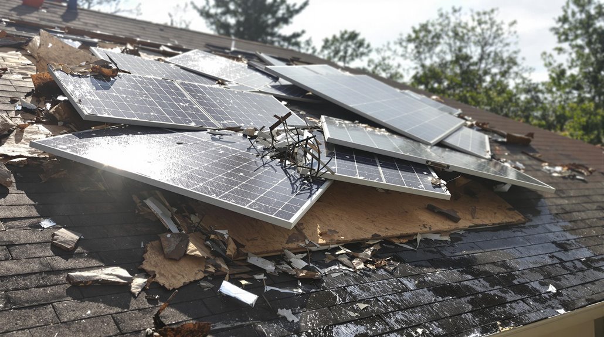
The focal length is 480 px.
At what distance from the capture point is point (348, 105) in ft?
31.2

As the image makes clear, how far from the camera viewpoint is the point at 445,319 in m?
5.33

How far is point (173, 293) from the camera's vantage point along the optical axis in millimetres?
4523

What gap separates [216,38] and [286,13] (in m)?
33.6

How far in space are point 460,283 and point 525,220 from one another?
3.40m

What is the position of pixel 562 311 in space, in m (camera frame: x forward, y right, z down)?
(6.35, 3.46, 1.90)

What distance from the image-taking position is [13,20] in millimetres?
12227

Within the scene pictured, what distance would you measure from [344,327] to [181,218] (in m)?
2.25

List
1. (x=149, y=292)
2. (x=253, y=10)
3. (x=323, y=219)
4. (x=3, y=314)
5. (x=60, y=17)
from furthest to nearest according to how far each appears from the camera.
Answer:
(x=253, y=10) > (x=60, y=17) > (x=323, y=219) > (x=149, y=292) > (x=3, y=314)

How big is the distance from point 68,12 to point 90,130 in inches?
456

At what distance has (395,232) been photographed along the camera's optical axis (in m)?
6.82

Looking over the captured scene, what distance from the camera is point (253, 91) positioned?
377 inches

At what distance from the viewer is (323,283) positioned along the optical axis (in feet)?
17.6

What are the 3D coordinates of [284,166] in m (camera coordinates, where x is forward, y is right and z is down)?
(6.46, -0.23, -0.03)

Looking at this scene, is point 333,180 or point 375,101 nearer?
point 333,180

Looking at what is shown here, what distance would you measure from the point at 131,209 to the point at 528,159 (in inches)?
427

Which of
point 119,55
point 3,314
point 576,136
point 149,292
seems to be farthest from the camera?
point 576,136

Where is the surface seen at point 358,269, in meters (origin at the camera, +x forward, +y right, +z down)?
(5.78, 0.68, 1.23)

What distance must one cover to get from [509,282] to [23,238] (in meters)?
5.99

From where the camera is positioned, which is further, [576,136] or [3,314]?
[576,136]

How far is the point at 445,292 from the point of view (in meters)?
5.87

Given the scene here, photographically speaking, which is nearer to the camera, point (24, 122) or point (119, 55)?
point (24, 122)

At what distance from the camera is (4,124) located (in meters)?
6.24
